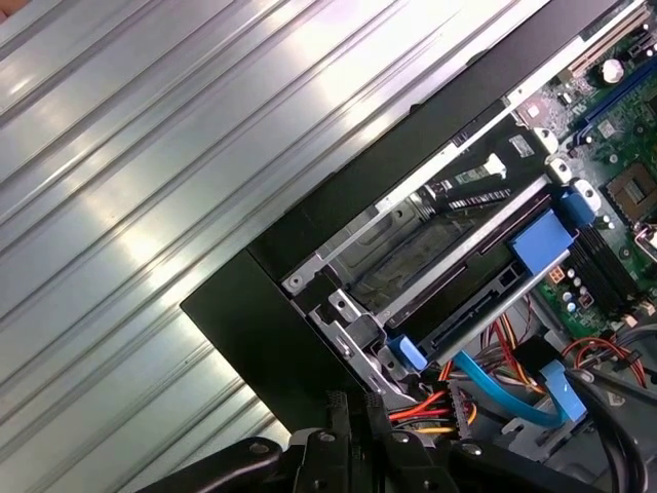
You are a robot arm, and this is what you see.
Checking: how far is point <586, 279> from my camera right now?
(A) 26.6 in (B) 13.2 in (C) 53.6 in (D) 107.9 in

B

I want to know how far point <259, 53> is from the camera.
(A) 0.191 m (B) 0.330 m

B

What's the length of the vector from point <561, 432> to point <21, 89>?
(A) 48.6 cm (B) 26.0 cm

A

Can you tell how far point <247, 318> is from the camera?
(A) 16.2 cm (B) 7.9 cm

A

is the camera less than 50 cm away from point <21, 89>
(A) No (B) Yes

B

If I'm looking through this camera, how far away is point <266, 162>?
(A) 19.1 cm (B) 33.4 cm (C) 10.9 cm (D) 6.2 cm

B

